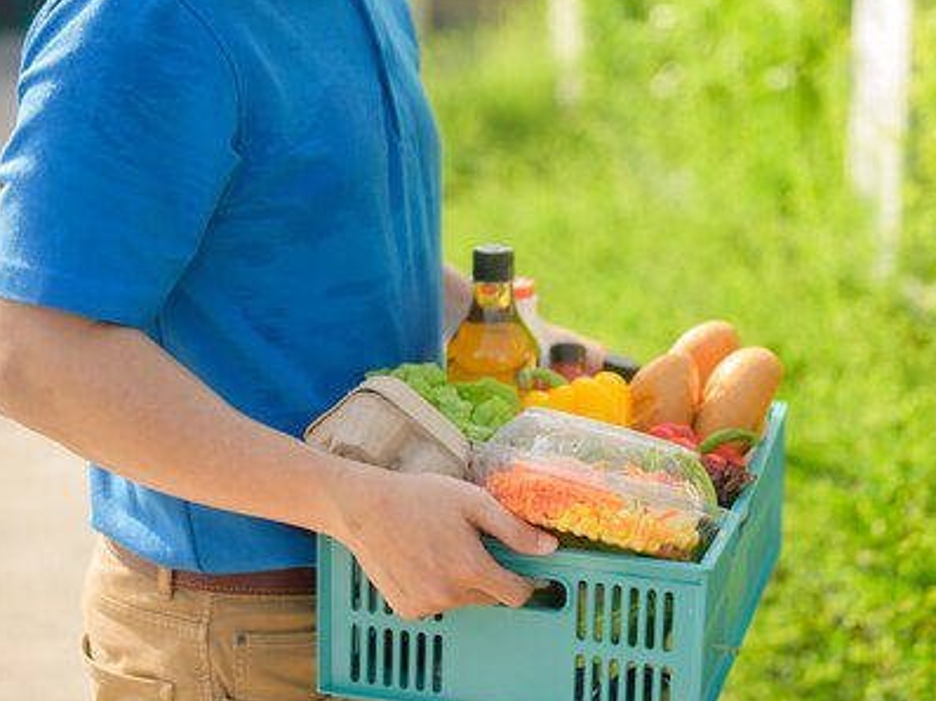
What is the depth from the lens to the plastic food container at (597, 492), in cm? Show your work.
Opposite edges: (475, 452), (722, 514)
Actual size parallel to the image plane ≈ 27.2 cm
Size in the image = √((722 - 475)² + (514 - 452)²) = 255 px
Focal length ≈ 1820 px
Depth = focal length · actual size / size in the image = 1820 · 27.2 / 255 = 194.1 cm
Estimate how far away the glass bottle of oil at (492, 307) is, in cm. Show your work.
Opposite edges: (502, 245), (490, 379)
Actual size parallel to the image plane ≈ 17.1 cm
Size in the image = √((502 - 490)² + (379 - 245)²) = 135 px
Depth = focal length · actual size / size in the image = 1820 · 17.1 / 135 = 230.5 cm
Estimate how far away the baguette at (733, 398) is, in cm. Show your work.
Opposite edges: (757, 346), (757, 438)
Actual size parallel to the image plane ≈ 12.0 cm
Size in the image = 438 - 346 = 92 px
Depth = focal length · actual size / size in the image = 1820 · 12.0 / 92 = 237.4 cm
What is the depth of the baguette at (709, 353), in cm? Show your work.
Opposite edges: (740, 337), (696, 390)
Actual size parallel to the image plane ≈ 9.6 cm
Size in the image = √((740 - 696)² + (390 - 337)²) = 69 px
Depth = focal length · actual size / size in the image = 1820 · 9.6 / 69 = 253.2 cm
